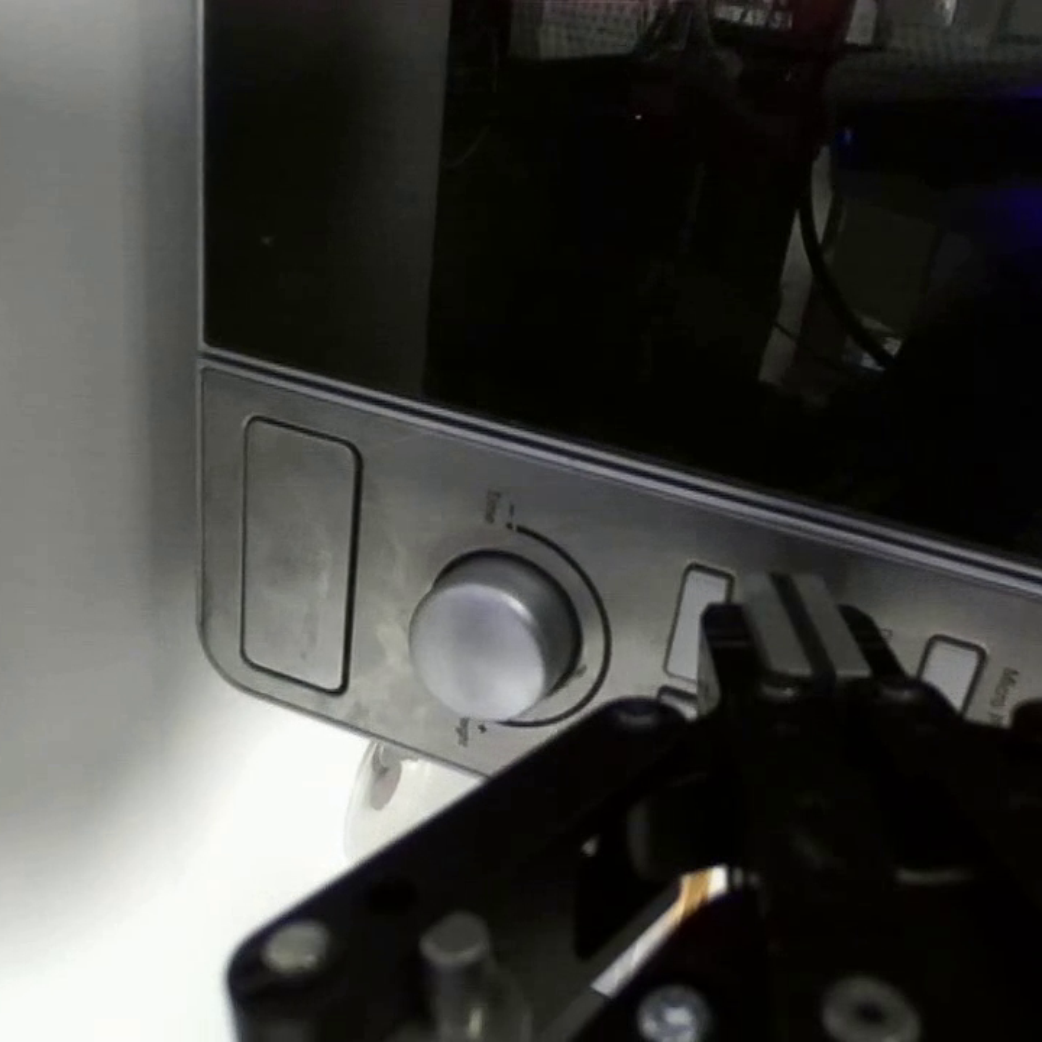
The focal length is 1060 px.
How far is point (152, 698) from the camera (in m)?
0.26
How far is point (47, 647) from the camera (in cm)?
21.7
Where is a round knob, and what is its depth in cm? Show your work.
Pixel: (492, 637)
Edge pixels: (434, 696), (552, 579)
Apparent span = sqrt((552 - 434)^2 + (696 - 579)^2) = 166 px
Real span: about 3.4 cm
Depth = focal length * real span / apparent span = 1060 * 3.4 / 166 = 21.7 cm
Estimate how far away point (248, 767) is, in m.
0.31
